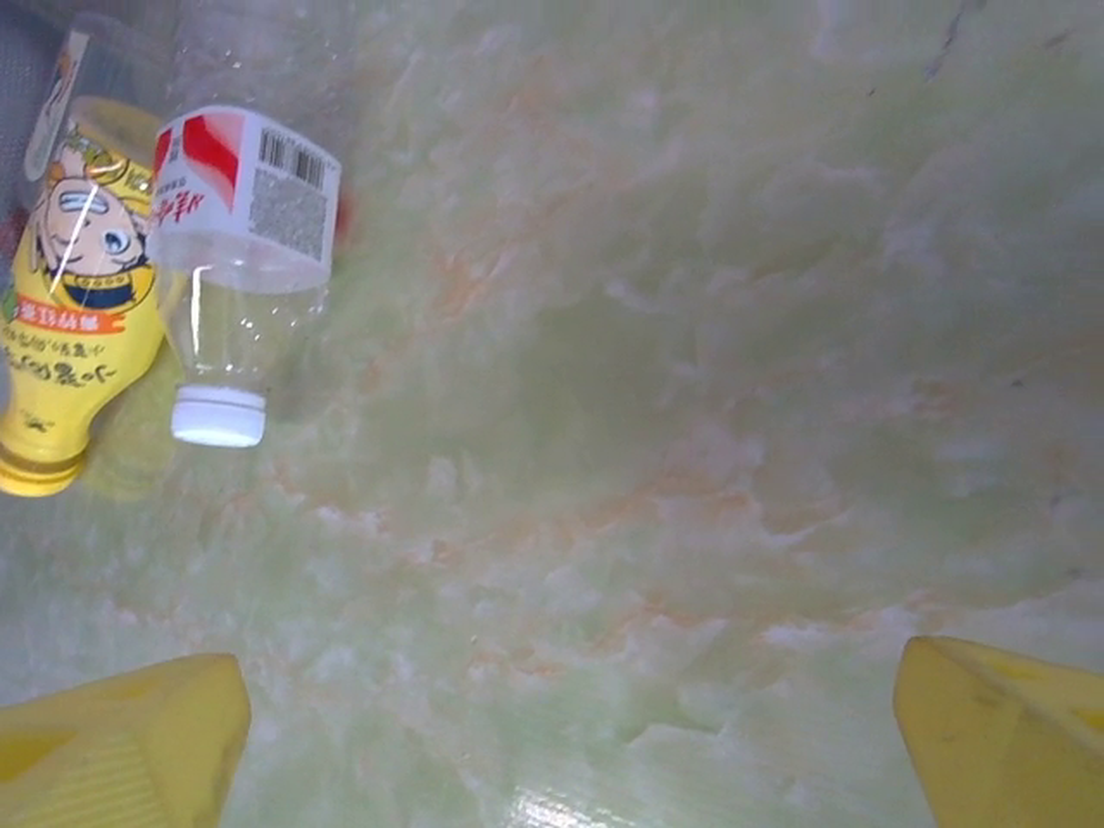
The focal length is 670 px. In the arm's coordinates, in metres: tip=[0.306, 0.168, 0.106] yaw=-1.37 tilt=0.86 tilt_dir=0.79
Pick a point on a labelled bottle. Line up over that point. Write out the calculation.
Labelled bottle: at (259, 133)
Spot straight below the gripper: (768, 632)
Offset right in the picture: about -0.153 m
Offset up in the picture: about 0.177 m
Picture right, in the arm's axes = (cos(yaw), sin(yaw)) = (cos(-1.37), sin(-1.37)) = (0.199, -0.980)
Picture up, in the arm's axes = (-sin(yaw), cos(yaw)) = (0.980, 0.199)
Move = offset right * picture right + offset up * picture up = -0.153 * (0.199, -0.980) + 0.177 * (0.980, 0.199) = (0.143, 0.185) m
Target = tip + move = (0.306, 0.168) + (0.143, 0.185) = (0.449, 0.353) m
Length of the move = sqrt(0.143^2 + 0.185^2) = 0.234 m
Lined up before the move (within 0.02 m)? 0.234 >= 0.02, so no
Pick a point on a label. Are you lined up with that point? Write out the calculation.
Label: at (235, 173)
Spot straight below the gripper: (768, 632)
Offset right in the picture: about -0.157 m
Offset up in the picture: about 0.158 m
Picture right, in the arm's axes = (cos(yaw), sin(yaw)) = (cos(-1.37), sin(-1.37)) = (0.199, -0.980)
Picture up, in the arm's axes = (-sin(yaw), cos(yaw)) = (0.980, 0.199)
Move = offset right * picture right + offset up * picture up = -0.157 * (0.199, -0.980) + 0.158 * (0.980, 0.199) = (0.124, 0.185) m
Target = tip + move = (0.306, 0.168) + (0.124, 0.185) = (0.430, 0.353) m
Length of the move = sqrt(0.124^2 + 0.185^2) = 0.223 m
Lined up (within 0.02 m)? 0.223 >= 0.02, so no
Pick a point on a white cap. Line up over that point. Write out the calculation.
White cap: at (213, 414)
Spot straight below the gripper: (768, 632)
Offset right in the picture: about -0.181 m
Offset up in the picture: about 0.077 m
Picture right, in the arm's axes = (cos(yaw), sin(yaw)) = (cos(-1.37), sin(-1.37)) = (0.199, -0.980)
Picture up, in the arm's axes = (-sin(yaw), cos(yaw)) = (0.980, 0.199)
Move = offset right * picture right + offset up * picture up = -0.181 * (0.199, -0.980) + 0.077 * (0.980, 0.199) = (0.039, 0.193) m
Target = tip + move = (0.306, 0.168) + (0.039, 0.193) = (0.345, 0.361) m
Length of the move = sqrt(0.039^2 + 0.193^2) = 0.197 m
Lined up before the move (within 0.02 m)? 0.197 >= 0.02, so no
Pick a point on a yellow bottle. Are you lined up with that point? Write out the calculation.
Yellow bottle: at (81, 332)
Spot straight below the gripper: (768, 632)
Offset right in the picture: about -0.280 m
Offset up in the picture: about 0.128 m
Picture right, in the arm's axes = (cos(yaw), sin(yaw)) = (cos(-1.37), sin(-1.37)) = (0.199, -0.980)
Picture up, in the arm's axes = (-sin(yaw), cos(yaw)) = (0.980, 0.199)
Move = offset right * picture right + offset up * picture up = -0.280 * (0.199, -0.980) + 0.128 * (0.980, 0.199) = (0.070, 0.300) m
Target = tip + move = (0.306, 0.168) + (0.070, 0.300) = (0.376, 0.468) m
Length of the move = sqrt(0.070^2 + 0.300^2) = 0.308 m
Lined up (within 0.02 m)? 0.308 >= 0.02, so no
